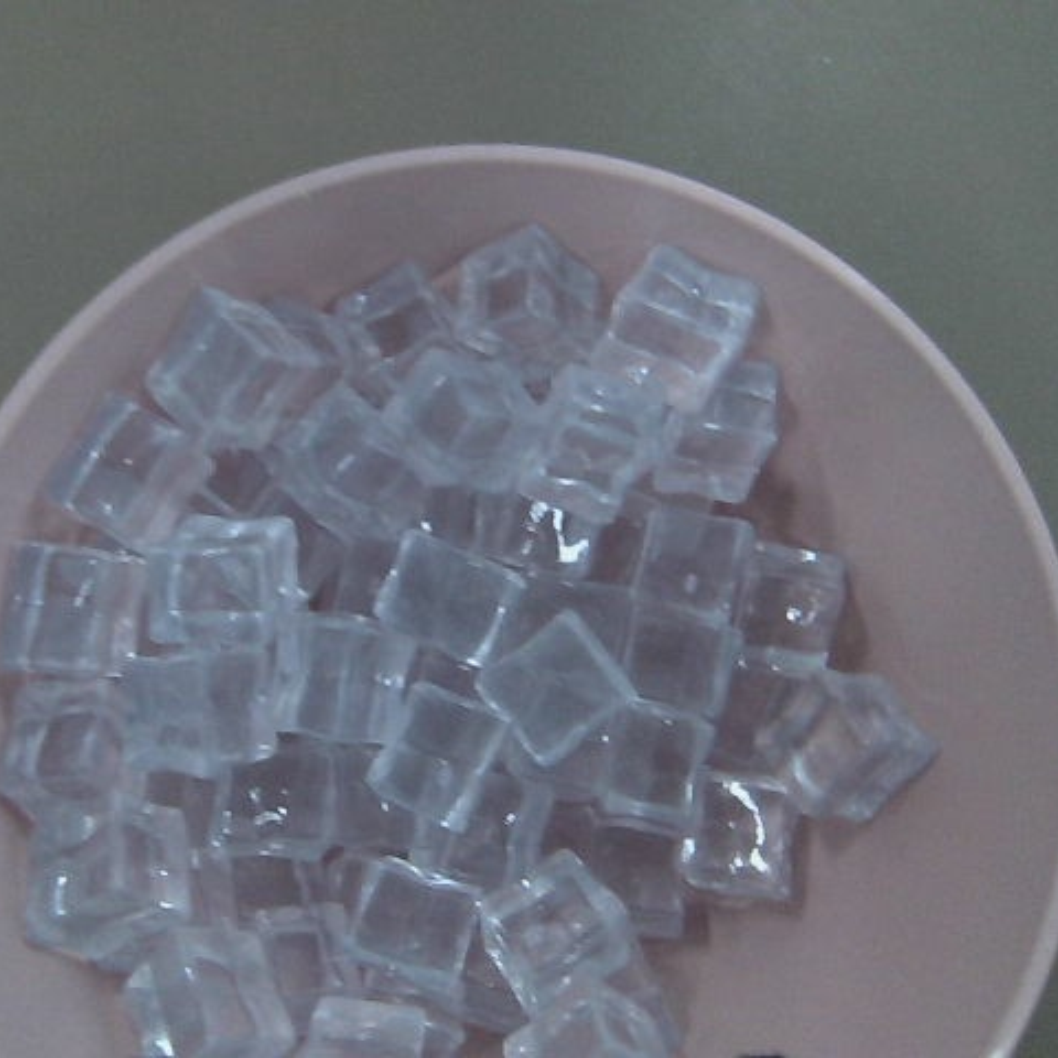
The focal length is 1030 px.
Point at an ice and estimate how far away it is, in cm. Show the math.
Pixel: (126, 479)
Edges: (93, 525), (166, 421)
Size in the image = √((166 - 93)² + (525 - 421)²) = 127 px
Actual size ≈ 2.2 cm
Distance from the camera = focal length × actual size / size in the image = 1030 × 2.2 / 127 = 17.8 cm
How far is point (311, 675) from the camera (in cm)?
19.4
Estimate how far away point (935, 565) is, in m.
0.194
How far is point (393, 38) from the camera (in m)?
0.289
